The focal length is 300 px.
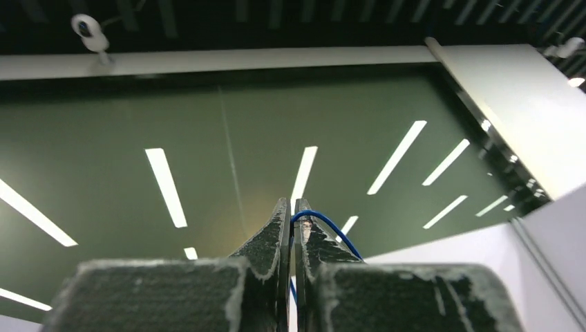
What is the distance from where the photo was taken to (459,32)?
4.358 feet

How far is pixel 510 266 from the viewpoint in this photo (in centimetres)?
86.3

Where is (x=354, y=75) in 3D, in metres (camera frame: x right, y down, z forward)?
(0.230, -0.370, 1.202)

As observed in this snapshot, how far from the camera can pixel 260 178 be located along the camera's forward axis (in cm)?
89.0

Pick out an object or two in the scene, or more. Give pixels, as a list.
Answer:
- blue cable (325, 220)

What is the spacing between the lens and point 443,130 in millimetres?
1140

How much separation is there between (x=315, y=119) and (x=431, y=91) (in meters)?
0.553

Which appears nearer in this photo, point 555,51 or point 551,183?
point 551,183

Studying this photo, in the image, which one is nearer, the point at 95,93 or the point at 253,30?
the point at 95,93

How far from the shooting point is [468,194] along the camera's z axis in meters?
1.009

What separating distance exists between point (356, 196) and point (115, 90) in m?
0.839

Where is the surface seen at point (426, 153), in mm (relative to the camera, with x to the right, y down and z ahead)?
(461, -46, 1065)

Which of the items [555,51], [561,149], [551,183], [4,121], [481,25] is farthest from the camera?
[555,51]

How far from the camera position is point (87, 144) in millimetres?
839

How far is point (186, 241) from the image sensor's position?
2.506ft

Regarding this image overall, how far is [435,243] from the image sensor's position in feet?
2.887

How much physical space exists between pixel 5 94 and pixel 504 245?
1555 millimetres

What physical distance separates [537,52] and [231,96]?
5.078 feet
